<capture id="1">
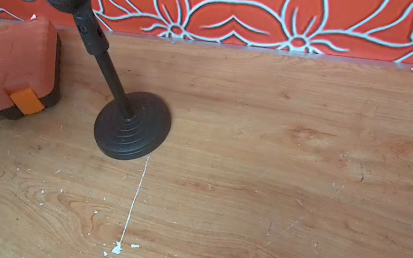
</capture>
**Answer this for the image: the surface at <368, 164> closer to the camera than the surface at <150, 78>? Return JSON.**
{"estimate": true}

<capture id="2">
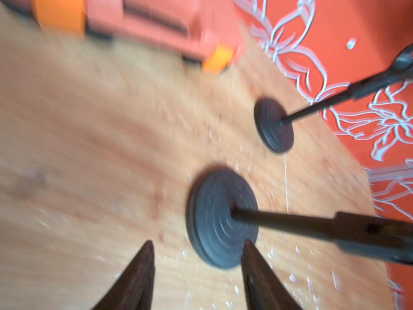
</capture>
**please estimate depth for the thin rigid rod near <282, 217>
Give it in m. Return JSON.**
{"estimate_m": 0.17}

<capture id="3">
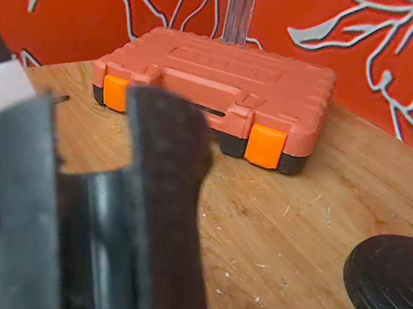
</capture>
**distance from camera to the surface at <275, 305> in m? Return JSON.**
{"estimate_m": 0.32}

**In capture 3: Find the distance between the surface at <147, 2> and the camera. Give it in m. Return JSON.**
{"estimate_m": 0.69}

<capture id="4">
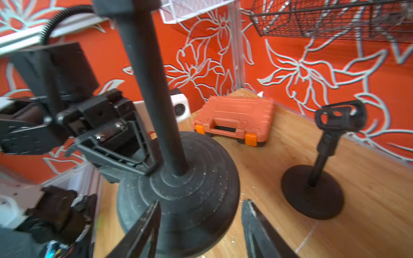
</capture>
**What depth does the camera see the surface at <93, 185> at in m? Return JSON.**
{"estimate_m": 0.52}

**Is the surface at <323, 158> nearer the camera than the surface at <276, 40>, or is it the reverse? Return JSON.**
{"estimate": "surface at <323, 158>"}

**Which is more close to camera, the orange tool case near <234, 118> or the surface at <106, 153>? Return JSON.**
{"estimate": "surface at <106, 153>"}

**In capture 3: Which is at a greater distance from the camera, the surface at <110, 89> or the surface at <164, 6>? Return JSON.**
{"estimate": "surface at <164, 6>"}

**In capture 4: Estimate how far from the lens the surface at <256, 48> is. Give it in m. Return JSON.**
{"estimate_m": 0.61}

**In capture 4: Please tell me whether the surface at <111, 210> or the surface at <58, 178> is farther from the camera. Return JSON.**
{"estimate": "surface at <58, 178>"}

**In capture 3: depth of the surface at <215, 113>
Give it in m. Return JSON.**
{"estimate_m": 0.48}

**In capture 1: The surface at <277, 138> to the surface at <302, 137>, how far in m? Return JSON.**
{"estimate_m": 0.03}

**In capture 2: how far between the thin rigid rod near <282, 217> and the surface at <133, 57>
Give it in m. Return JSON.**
{"estimate_m": 0.24}

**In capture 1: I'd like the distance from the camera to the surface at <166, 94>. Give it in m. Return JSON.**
{"estimate_m": 0.47}

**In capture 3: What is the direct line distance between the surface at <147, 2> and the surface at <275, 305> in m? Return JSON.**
{"estimate_m": 0.54}

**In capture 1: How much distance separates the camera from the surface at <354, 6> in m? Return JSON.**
{"estimate_m": 0.45}

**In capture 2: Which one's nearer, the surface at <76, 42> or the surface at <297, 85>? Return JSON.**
{"estimate": "surface at <76, 42>"}

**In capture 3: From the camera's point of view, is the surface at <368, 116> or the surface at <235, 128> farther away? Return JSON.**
{"estimate": "surface at <368, 116>"}

